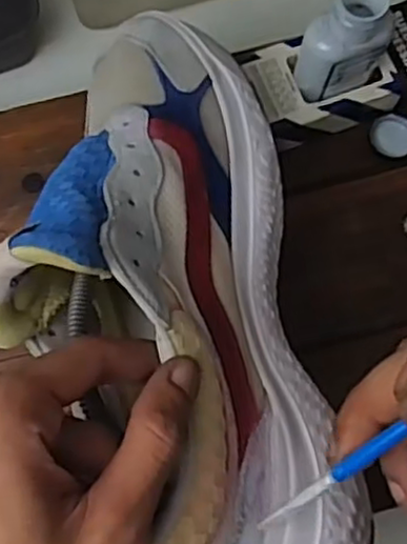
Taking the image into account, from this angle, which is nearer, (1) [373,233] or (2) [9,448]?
(2) [9,448]

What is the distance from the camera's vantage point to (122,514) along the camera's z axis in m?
0.226

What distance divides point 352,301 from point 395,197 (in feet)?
0.218

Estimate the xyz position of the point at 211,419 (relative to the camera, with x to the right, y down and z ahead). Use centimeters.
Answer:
(0.3, 5.4, 27.1)

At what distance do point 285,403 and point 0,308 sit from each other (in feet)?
0.399

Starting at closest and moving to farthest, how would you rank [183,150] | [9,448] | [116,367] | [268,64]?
[9,448], [116,367], [183,150], [268,64]

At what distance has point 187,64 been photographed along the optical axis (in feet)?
1.180

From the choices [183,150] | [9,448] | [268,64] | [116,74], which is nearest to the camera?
[9,448]

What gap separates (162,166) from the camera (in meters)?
0.313

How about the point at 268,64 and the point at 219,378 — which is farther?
the point at 268,64

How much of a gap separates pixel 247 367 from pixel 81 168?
4.29 inches

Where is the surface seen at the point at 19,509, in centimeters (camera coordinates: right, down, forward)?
(-5.4, 6.9, 21.3)

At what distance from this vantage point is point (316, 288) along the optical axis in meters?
0.430

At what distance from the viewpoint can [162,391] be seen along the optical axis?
25.1cm

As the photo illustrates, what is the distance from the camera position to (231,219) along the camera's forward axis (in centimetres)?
33.1

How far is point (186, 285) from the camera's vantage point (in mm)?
294

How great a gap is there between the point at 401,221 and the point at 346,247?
0.035 metres

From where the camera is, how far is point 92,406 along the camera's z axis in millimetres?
271

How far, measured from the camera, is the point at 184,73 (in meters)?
0.355

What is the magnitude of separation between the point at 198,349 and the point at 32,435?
0.252 ft

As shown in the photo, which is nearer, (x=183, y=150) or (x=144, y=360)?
(x=144, y=360)

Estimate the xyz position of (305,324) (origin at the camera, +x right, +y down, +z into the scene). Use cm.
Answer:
(5.8, 3.0, 42.7)
